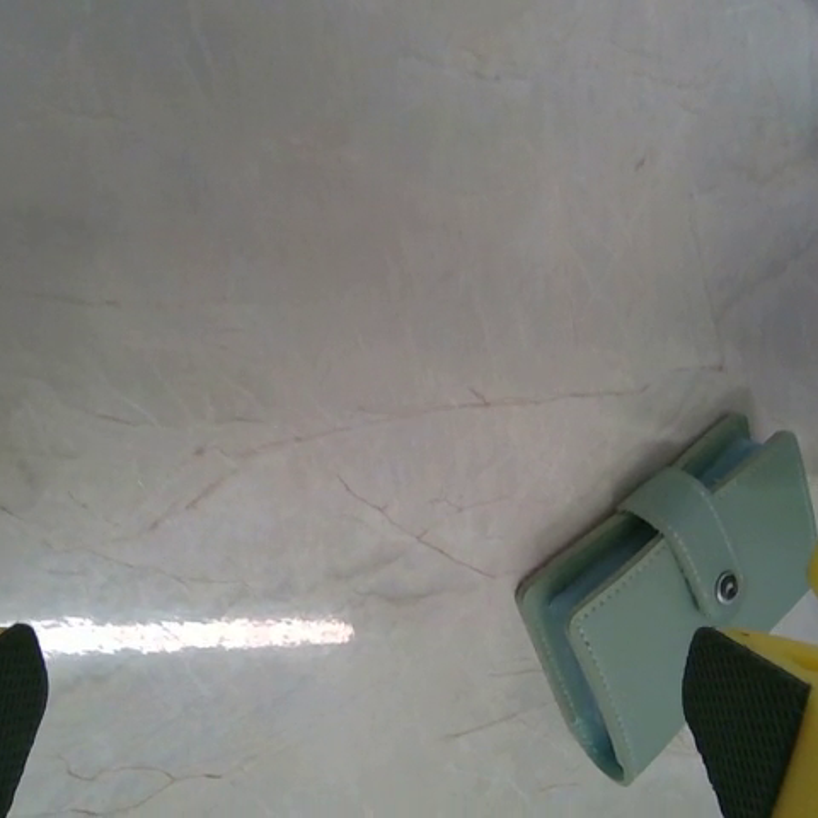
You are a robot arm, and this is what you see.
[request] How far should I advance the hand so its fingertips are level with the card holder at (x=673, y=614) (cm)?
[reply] Roughly 8.5cm.
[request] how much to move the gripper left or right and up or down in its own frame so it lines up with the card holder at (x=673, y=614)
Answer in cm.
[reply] Go 9.5cm to the right and 7.1cm down.
